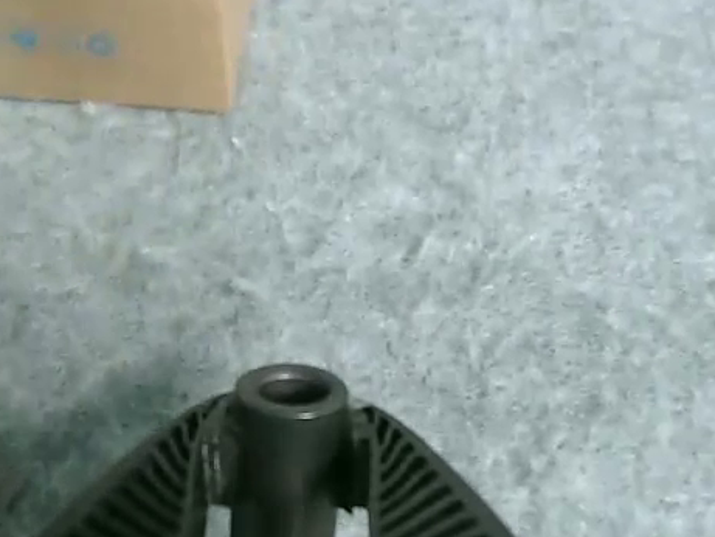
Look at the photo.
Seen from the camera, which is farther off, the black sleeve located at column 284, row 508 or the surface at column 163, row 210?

the surface at column 163, row 210

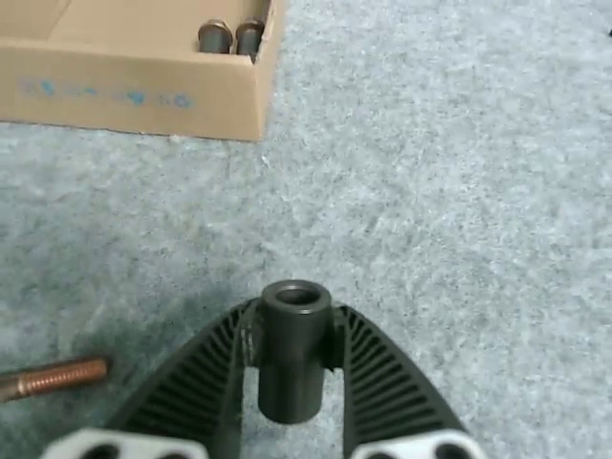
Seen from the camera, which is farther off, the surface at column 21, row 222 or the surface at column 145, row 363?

the surface at column 21, row 222

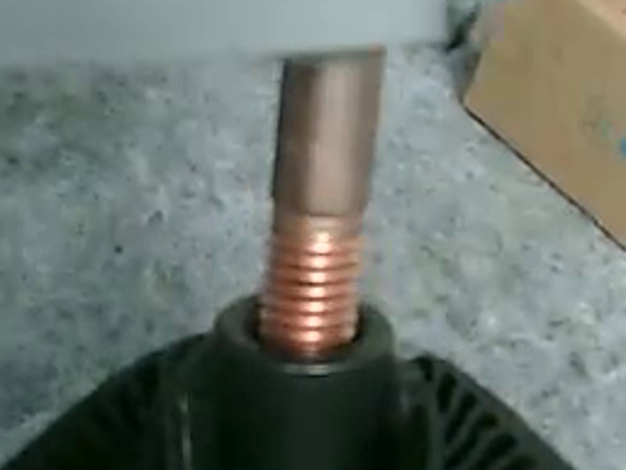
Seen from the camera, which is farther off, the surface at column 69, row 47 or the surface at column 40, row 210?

the surface at column 40, row 210

